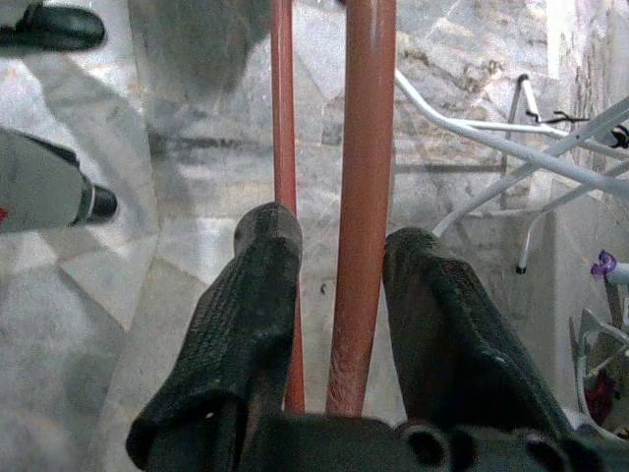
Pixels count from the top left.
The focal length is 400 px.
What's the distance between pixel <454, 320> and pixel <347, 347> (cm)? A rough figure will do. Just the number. 3
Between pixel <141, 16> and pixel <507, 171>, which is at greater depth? pixel <507, 171>
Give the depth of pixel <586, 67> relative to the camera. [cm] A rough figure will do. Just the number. 128
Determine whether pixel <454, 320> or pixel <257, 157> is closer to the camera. pixel <454, 320>
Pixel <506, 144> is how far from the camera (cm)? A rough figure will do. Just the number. 71
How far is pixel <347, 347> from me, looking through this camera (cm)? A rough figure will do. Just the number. 9
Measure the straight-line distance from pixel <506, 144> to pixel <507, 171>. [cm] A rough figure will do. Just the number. 48
